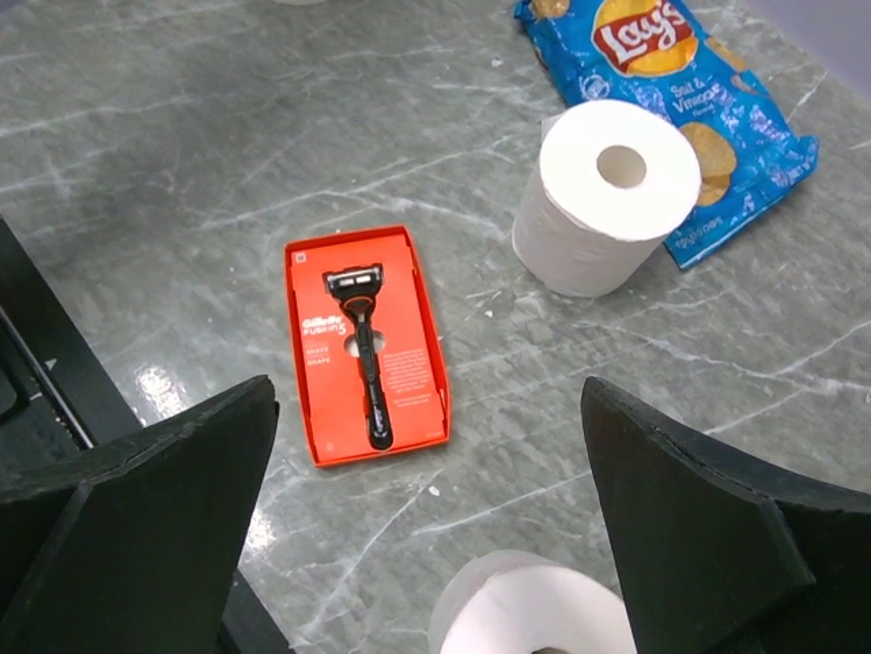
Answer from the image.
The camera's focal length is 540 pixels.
Sliding the white roll @ [615, 180] straight sideways out of the frame, which way is the shorter trip, left or right?
=> right
A bar sliding in from the right side of the image would reach which one last, the white roll @ [615, 180] or the razor @ [355, 286]?
=> the razor
Moving your eyes upward from the bottom of the picture, which do you hit first: the razor @ [355, 286] or the white roll @ [615, 180]?
=> the razor
Scanning the photo from top to bottom, which of the white roll @ [615, 180] or the razor @ [355, 286] would you reach last?
=> the razor
Is the statement 'the razor @ [355, 286] is to the right of the gripper, as the camera sees it' true or false?
=> false
